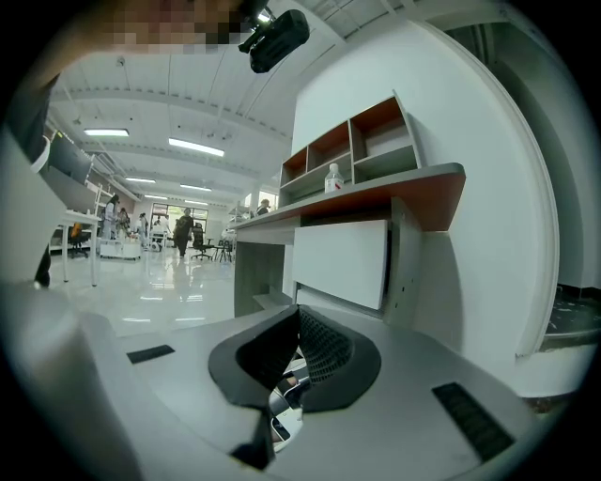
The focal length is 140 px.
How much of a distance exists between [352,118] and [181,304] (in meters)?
2.02

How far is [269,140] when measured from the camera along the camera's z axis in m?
2.56

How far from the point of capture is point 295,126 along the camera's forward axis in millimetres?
1197

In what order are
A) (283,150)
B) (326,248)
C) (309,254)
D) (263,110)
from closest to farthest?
(326,248) → (309,254) → (263,110) → (283,150)

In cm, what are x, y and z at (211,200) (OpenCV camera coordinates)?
(-301.5, -121.0, 431.1)

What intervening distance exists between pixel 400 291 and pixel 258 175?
15.135ft

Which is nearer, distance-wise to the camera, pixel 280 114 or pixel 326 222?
pixel 326 222

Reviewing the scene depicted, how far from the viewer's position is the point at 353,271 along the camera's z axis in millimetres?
197

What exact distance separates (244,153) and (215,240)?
9.505 ft

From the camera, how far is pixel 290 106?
74.52 inches

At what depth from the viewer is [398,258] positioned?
0.525ft

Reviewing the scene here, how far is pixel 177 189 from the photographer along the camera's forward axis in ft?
12.26

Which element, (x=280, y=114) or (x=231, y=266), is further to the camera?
(x=231, y=266)

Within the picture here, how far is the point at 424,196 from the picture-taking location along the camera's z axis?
0.15m

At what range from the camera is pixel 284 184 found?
1.03 m

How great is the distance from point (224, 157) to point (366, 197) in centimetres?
425.6

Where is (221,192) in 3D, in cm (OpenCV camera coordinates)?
(-274.0, -152.4, 443.6)

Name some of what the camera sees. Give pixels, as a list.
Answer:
- clear bottle (332, 179)
